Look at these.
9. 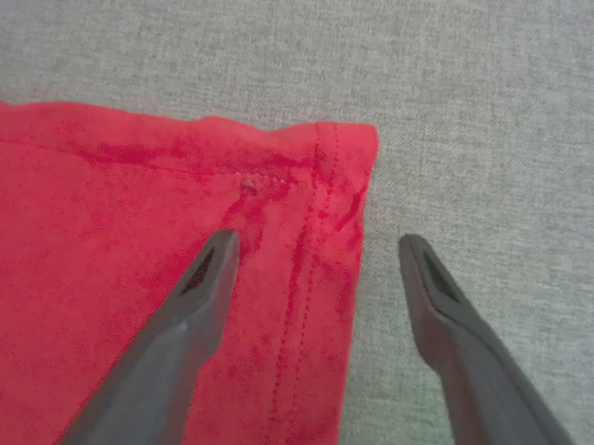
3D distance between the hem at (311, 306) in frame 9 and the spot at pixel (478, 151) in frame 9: 67 mm.
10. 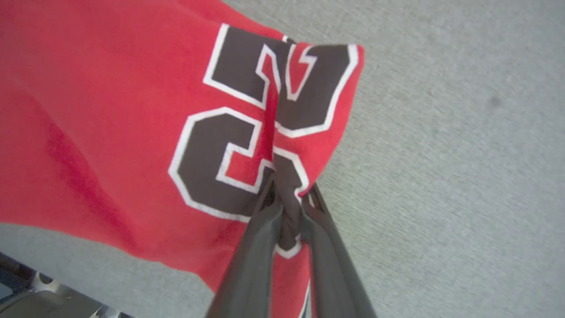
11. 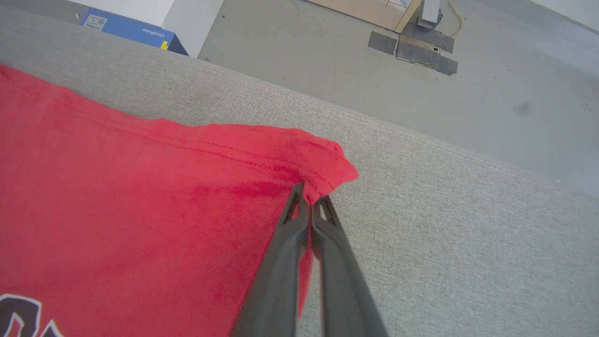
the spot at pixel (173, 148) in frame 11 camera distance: 190 mm.
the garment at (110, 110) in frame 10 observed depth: 101 mm.
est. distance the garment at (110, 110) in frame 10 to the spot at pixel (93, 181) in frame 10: 41 mm.
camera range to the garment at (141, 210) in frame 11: 177 mm.
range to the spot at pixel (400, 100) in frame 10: 129 mm.
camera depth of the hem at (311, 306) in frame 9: 108 mm.
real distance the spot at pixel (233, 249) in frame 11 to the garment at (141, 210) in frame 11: 79 mm.
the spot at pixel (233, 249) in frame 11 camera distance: 172 mm.
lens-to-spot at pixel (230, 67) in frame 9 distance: 125 mm.
